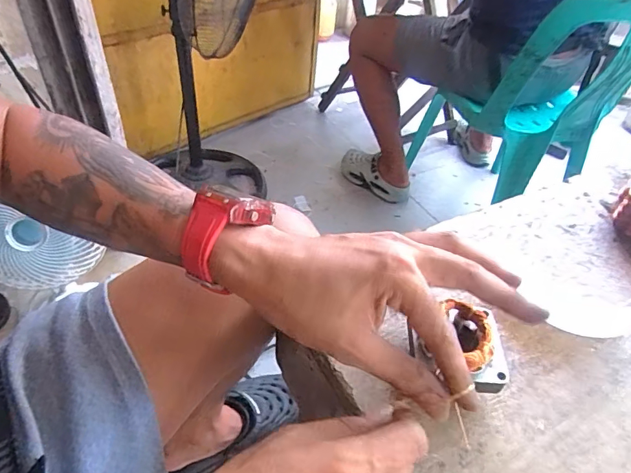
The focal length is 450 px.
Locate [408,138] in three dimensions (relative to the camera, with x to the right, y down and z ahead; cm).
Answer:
(34.5, -36.3, 168.2)

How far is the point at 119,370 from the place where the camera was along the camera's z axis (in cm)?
36.6

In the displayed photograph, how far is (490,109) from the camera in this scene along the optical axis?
1.156m

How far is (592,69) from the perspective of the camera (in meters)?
1.208

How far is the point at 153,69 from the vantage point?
140.4 cm

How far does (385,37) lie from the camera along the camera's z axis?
1.339 metres

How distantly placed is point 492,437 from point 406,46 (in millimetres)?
1192

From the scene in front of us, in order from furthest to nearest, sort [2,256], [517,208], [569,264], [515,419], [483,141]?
1. [483,141]
2. [2,256]
3. [517,208]
4. [569,264]
5. [515,419]

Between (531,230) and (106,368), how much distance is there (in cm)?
40.5

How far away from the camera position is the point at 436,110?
4.922ft

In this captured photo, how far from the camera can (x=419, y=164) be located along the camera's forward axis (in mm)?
1758

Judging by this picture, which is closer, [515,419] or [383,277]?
[383,277]

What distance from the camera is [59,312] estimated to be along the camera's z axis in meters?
0.389

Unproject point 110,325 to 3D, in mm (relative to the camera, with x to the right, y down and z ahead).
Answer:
(-164, 72, 369)

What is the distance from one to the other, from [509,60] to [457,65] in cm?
14.8

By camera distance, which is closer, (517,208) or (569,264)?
(569,264)

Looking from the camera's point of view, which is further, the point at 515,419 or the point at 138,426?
the point at 138,426

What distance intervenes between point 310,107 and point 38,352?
178.6 cm

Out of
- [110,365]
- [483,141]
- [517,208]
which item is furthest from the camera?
[483,141]

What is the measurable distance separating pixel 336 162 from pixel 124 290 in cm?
140.8

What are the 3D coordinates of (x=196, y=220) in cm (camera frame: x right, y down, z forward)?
(-7.2, -1.0, 27.7)

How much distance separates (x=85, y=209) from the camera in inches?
12.10

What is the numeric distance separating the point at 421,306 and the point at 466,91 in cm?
110.0
